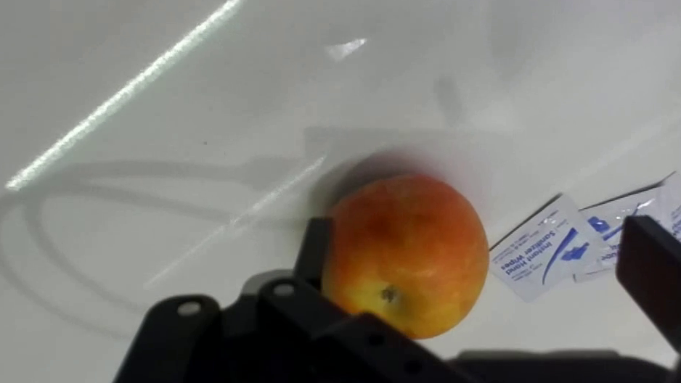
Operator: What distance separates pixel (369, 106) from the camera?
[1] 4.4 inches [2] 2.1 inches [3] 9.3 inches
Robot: 3
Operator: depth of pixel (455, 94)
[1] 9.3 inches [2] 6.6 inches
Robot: 1
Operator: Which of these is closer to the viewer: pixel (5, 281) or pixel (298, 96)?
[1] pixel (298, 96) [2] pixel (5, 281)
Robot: 1
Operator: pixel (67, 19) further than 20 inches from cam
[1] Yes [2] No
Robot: 2
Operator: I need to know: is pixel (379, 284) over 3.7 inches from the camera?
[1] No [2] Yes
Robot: 2
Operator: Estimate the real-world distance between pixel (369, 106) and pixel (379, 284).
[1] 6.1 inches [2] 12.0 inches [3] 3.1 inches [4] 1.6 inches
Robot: 3
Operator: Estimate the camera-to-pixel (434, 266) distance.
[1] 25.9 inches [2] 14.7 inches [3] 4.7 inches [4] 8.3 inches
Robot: 4
